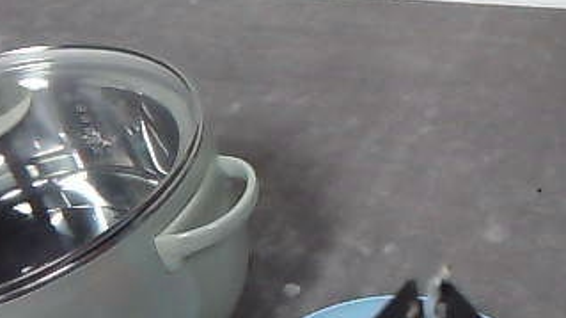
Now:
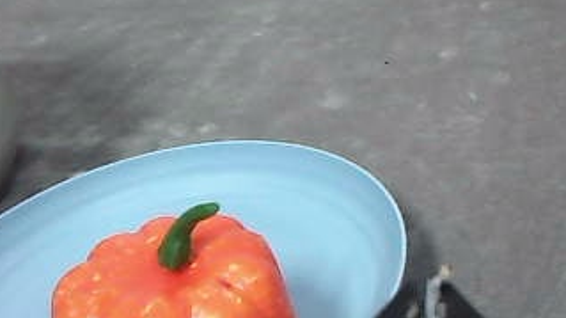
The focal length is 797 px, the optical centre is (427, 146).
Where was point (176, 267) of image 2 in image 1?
out of view
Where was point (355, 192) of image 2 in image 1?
out of view
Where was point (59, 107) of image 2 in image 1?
[263, 202]
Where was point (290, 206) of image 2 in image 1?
out of view
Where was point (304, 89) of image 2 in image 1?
[469, 213]
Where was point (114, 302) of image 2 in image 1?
out of view
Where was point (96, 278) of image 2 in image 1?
out of view
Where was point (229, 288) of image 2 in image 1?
out of view
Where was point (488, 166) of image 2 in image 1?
out of view
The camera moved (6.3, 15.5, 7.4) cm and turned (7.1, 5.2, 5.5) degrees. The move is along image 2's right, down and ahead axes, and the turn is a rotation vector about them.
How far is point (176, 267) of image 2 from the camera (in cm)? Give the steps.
Same point in image 1: out of view, so can't triangulate
Depth: about 26.6 cm
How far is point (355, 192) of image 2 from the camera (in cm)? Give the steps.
Same point in image 1: out of view, so can't triangulate
Depth: about 36.2 cm
